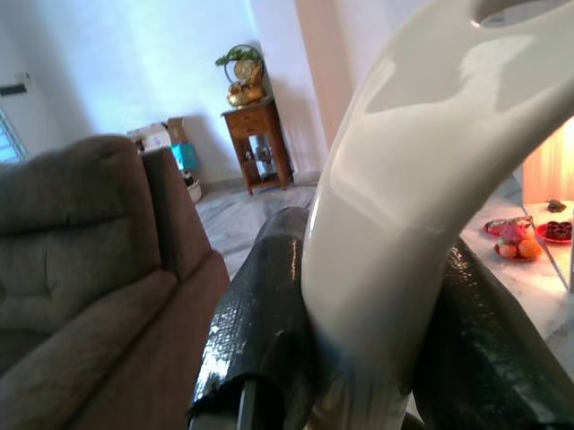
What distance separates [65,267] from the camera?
957mm

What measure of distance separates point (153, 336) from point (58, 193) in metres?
0.432

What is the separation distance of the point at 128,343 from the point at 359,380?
91.0cm

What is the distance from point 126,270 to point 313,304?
983mm

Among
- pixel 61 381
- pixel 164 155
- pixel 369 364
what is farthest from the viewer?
pixel 164 155

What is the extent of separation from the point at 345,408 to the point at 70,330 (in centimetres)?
97.8

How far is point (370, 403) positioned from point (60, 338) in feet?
3.230

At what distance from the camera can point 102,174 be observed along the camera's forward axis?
890mm

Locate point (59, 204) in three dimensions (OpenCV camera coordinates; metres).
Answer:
(-0.581, -0.014, 0.924)

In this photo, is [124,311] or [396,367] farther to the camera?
[124,311]

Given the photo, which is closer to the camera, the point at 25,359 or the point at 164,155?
the point at 25,359

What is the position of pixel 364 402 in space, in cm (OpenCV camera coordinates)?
(1.4, 3.5, 6.6)

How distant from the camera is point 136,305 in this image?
0.885 meters

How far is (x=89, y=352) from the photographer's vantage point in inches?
31.82

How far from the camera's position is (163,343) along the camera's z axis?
0.917 m

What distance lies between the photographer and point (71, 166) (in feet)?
2.910

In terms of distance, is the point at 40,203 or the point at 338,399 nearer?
the point at 338,399

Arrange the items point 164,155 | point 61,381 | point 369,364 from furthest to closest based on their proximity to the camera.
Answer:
1. point 164,155
2. point 61,381
3. point 369,364

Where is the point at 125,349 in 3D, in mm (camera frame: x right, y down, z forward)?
(-373, 322, 832)

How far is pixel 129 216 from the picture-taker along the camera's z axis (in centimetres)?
93.0

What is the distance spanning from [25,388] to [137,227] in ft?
1.361

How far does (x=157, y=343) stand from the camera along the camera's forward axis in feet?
2.952

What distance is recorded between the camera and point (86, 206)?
912 millimetres
